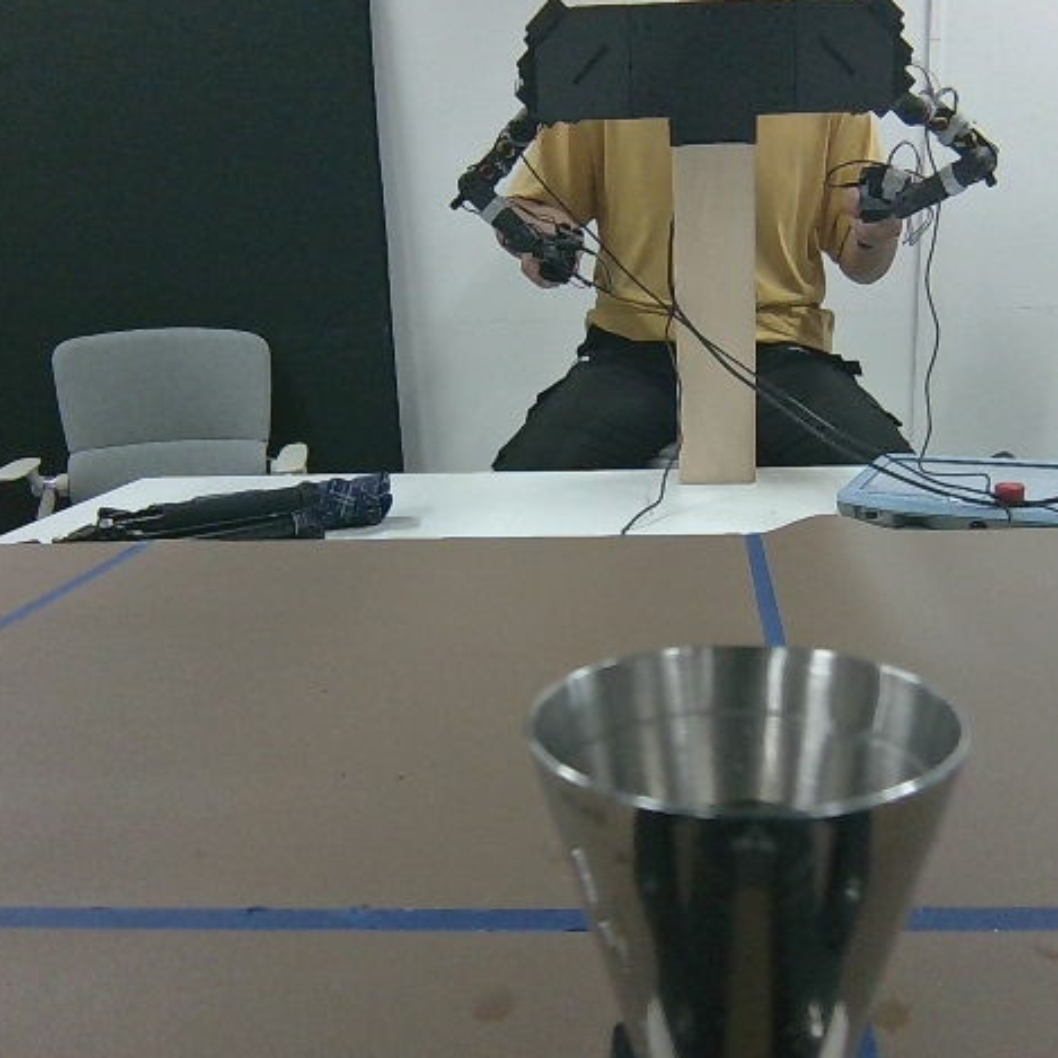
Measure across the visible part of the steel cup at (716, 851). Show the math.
Real size ≈ 6.7 cm
Edge pixels: (569, 851), (930, 851)
Size in pixels = 930 - 569 = 361 px
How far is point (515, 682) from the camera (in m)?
0.461
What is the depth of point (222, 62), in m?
2.213
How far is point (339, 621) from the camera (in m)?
0.540
